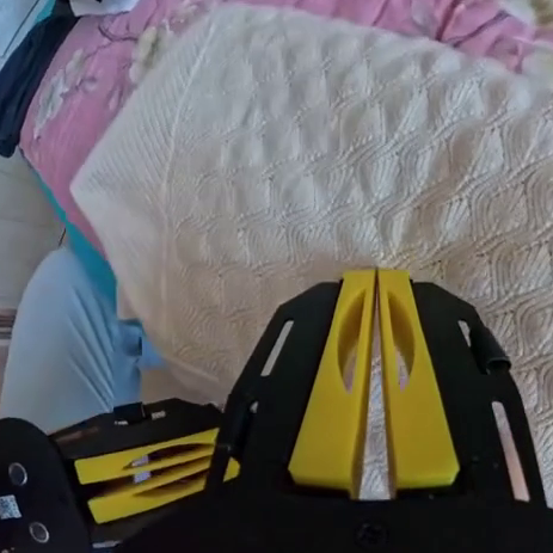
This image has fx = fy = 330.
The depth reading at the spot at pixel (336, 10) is twenty-four centimetres.
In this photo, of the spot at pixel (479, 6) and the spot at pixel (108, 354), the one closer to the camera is the spot at pixel (479, 6).
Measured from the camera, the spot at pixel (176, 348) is twenty-five centimetres away.
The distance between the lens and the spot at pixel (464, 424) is six centimetres.
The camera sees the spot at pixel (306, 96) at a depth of eighteen centimetres.
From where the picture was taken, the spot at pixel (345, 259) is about seventeen centimetres away.
